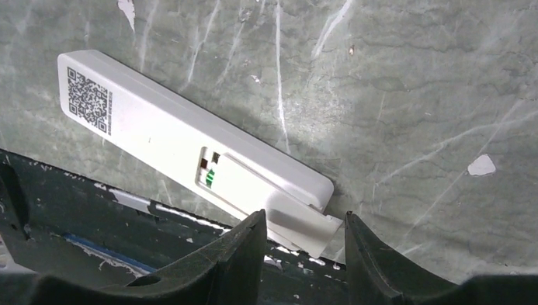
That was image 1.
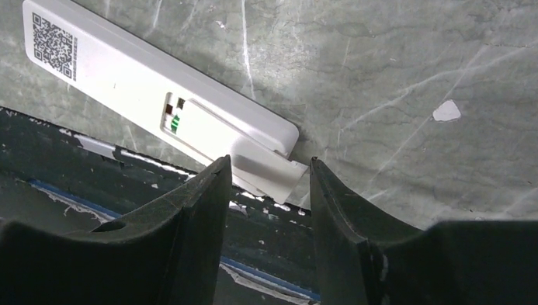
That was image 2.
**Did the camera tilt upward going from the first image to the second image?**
No

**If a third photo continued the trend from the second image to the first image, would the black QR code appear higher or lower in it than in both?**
Lower

